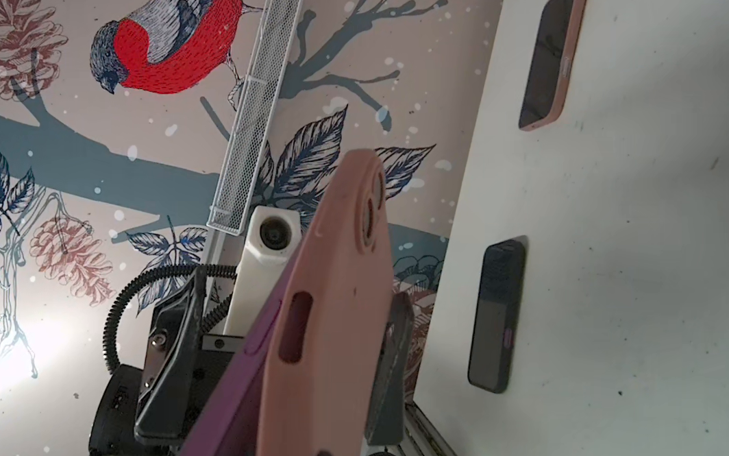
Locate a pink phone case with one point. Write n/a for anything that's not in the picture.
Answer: [313, 348]
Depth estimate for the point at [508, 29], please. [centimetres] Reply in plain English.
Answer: Roughly 72.1 cm.
